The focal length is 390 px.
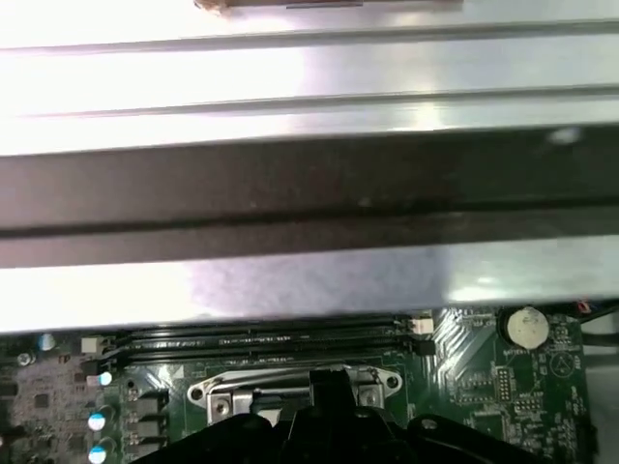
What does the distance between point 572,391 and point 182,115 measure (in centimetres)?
25.0

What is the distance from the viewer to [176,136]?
218 mm

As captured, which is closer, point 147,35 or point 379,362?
point 379,362

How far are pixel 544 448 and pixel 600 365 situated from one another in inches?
2.20

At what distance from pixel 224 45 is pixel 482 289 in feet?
0.731

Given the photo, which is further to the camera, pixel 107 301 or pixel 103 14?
pixel 103 14

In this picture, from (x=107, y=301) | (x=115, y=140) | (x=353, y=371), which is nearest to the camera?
(x=107, y=301)

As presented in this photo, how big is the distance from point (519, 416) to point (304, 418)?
5.27 inches

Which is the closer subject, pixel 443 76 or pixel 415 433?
pixel 415 433

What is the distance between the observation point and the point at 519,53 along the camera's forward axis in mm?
222

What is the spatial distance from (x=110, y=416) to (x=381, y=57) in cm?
23.6

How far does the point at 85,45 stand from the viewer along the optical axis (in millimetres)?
217

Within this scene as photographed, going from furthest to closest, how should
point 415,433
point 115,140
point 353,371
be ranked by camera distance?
point 115,140 > point 353,371 > point 415,433

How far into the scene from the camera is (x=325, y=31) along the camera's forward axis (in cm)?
22.0

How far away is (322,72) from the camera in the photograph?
220 mm

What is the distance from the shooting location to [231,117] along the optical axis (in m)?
0.219

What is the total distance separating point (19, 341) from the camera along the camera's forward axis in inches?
7.25

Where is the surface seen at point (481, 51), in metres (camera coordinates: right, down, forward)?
(0.101, -0.107, 0.221)

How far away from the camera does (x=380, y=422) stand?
0.109 m

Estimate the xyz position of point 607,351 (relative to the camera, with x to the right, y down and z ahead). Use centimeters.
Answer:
(16.0, 6.2, 20.3)

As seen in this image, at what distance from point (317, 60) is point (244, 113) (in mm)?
52

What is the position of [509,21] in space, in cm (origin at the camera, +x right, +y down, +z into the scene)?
(11.7, -12.5, 22.1)

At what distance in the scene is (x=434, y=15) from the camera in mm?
221
